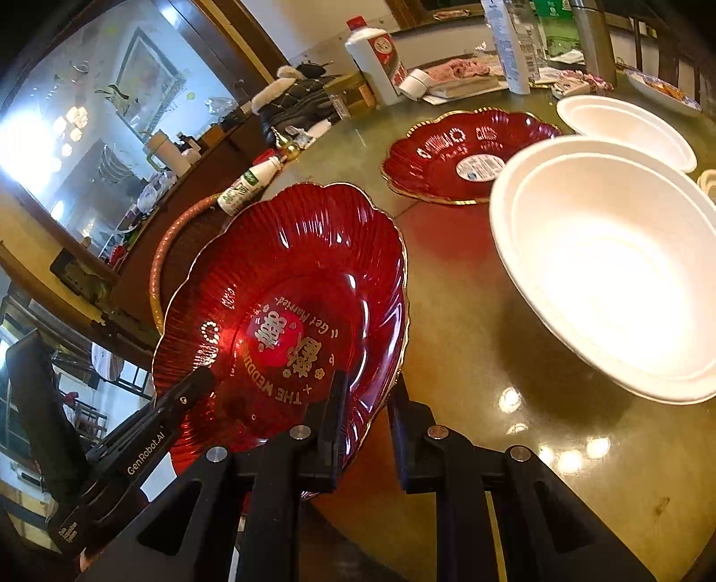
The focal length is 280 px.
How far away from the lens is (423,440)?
0.246ft

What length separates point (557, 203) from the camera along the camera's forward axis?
11.8cm

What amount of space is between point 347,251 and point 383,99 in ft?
1.28

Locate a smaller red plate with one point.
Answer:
(469,157)

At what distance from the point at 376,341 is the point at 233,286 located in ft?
0.44

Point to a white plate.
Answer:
(626, 130)

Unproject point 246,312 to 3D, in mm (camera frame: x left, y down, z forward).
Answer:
(95, 3, 205)

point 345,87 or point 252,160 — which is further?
point 252,160

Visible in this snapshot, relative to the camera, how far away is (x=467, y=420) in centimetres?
14.6

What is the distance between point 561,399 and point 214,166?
1396 millimetres

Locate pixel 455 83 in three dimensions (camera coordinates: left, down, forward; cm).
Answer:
(-14.4, -35.8, 31.4)

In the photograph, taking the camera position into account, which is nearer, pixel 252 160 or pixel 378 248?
pixel 378 248

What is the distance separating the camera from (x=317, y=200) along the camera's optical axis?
0.584 ft

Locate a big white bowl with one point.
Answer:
[618,268]

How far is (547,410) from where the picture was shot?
0.412ft

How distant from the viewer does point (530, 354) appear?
5.77 inches

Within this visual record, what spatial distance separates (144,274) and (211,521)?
3.860 feet

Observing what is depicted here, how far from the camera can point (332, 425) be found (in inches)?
3.18

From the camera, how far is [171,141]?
2.725 ft

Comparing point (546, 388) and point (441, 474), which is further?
point (546, 388)
